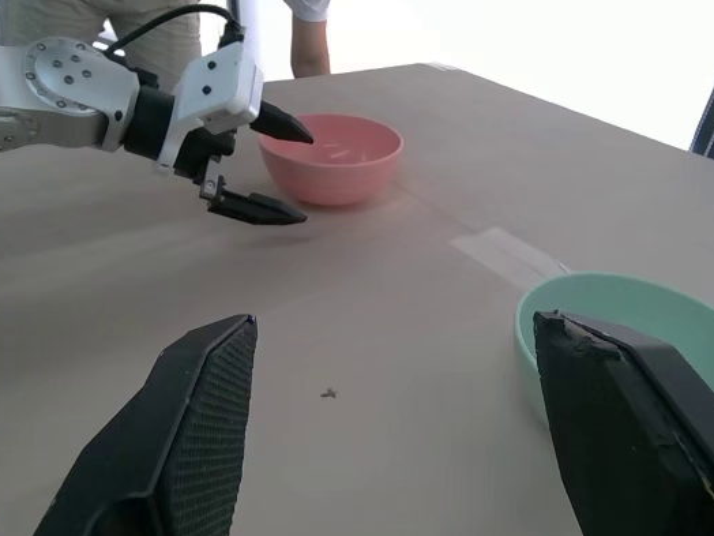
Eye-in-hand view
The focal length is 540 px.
So which is further, the spot at pixel (311, 388) or the spot at pixel (444, 296)? Tell me briefly.
Answer: The spot at pixel (444, 296) is further away.
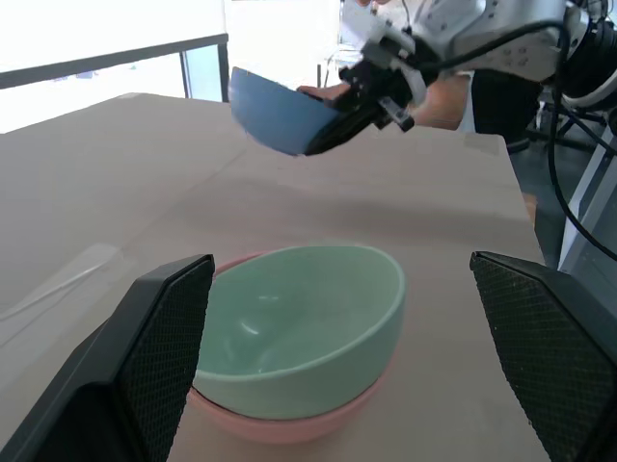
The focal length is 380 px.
So which is further, the spot at pixel (137, 286) or the spot at pixel (298, 335)? Tell me briefly.
Answer: The spot at pixel (298, 335) is further away.
